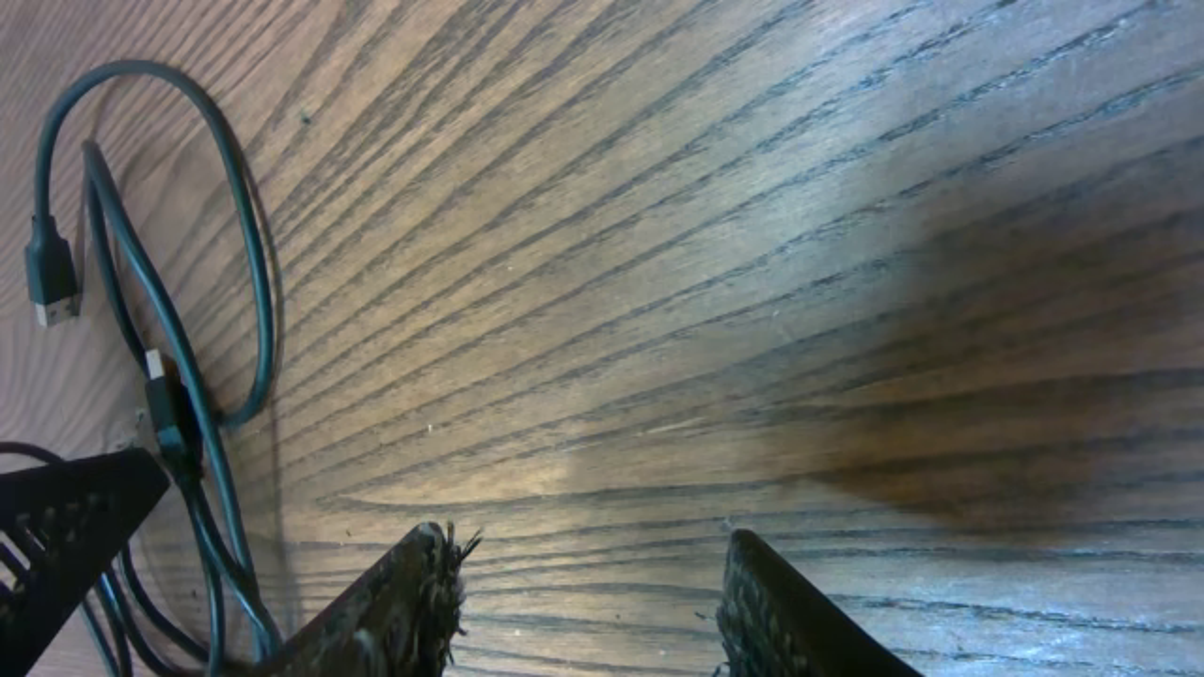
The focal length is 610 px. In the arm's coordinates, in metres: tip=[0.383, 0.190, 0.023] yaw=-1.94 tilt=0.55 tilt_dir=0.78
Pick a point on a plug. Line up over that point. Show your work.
Plug: pixel (47, 251)
Where the gripper would land: (674, 481)
Offset right in the picture ≈ -0.246 m
Offset up in the picture ≈ 0.037 m
Picture right, in the arm's axes = (cos(yaw), sin(yaw)) = (cos(-1.94), sin(-1.94)) = (-0.361, -0.933)
Picture up, in the arm's axes = (-sin(yaw), cos(yaw)) = (0.933, -0.361)
Move = offset right · picture right + offset up · picture up = -0.246 · (-0.361, -0.933) + 0.037 · (0.933, -0.361) = (0.123, 0.216) m
New position = tip + move = (0.383, 0.190) + (0.123, 0.216) = (0.506, 0.406) m
Distance to move = √(0.123² + 0.216²) = 0.249 m
Lined up before the move (within 0.02 m)? 0.249 ≥ 0.02, so no
